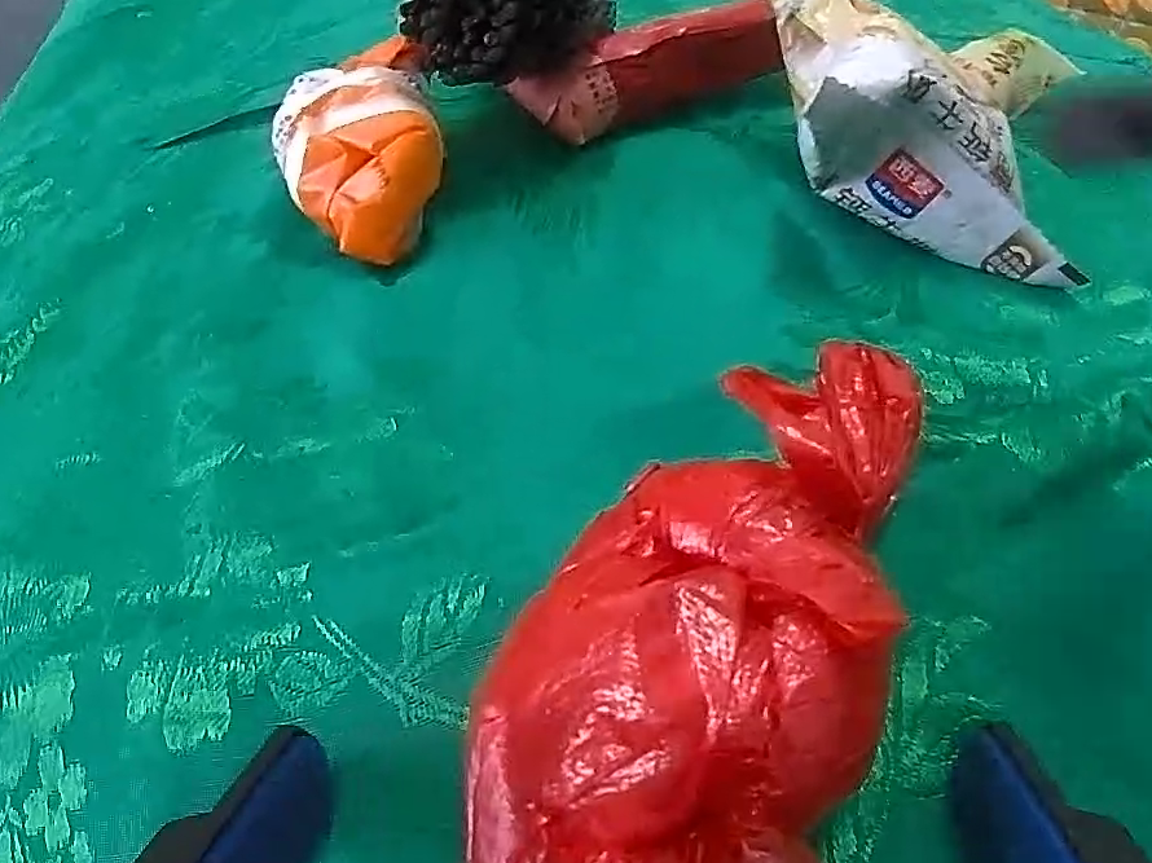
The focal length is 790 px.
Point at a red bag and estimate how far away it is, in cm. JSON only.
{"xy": [680, 703], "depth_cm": 8.4}
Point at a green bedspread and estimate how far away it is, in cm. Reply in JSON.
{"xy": [132, 481], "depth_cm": 14.3}
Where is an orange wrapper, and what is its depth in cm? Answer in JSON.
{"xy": [356, 131], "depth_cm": 17.3}
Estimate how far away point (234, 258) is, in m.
0.190
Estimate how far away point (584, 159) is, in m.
0.214
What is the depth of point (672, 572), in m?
0.098
